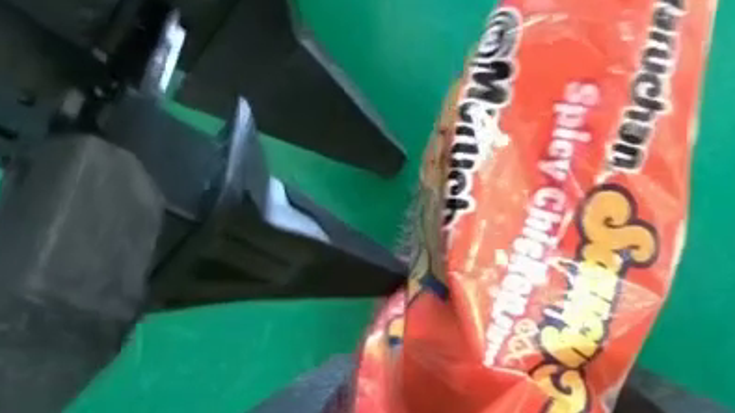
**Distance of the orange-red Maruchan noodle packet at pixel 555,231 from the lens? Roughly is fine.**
9 cm

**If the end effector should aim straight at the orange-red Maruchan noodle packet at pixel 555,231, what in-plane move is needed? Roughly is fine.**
Right by 1 cm, up by 3 cm

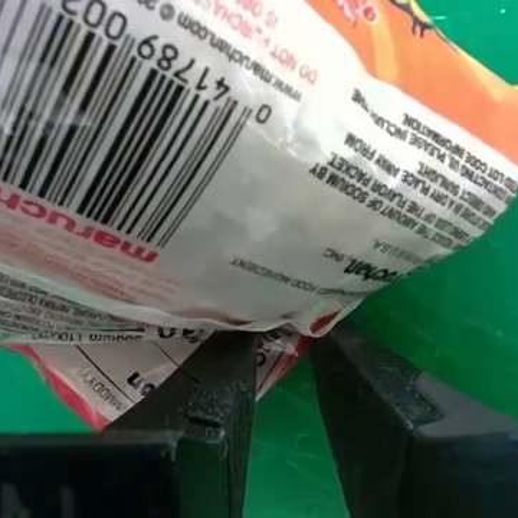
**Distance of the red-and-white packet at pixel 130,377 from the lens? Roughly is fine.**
9 cm

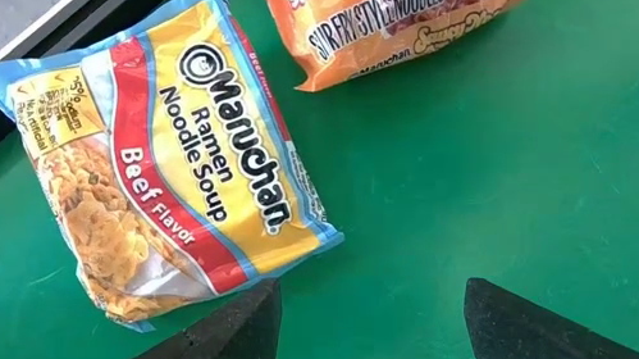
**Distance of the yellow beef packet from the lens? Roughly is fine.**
18 cm

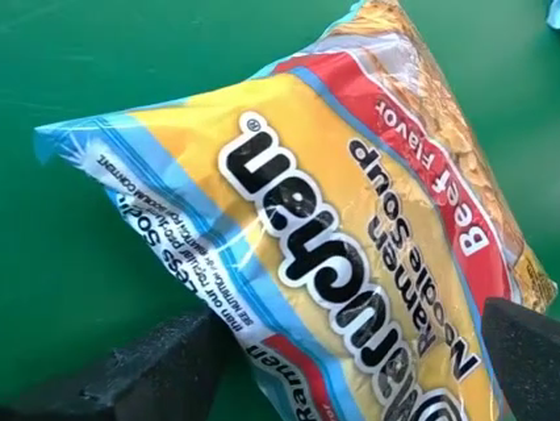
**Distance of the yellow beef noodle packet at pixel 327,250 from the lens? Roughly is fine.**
8 cm

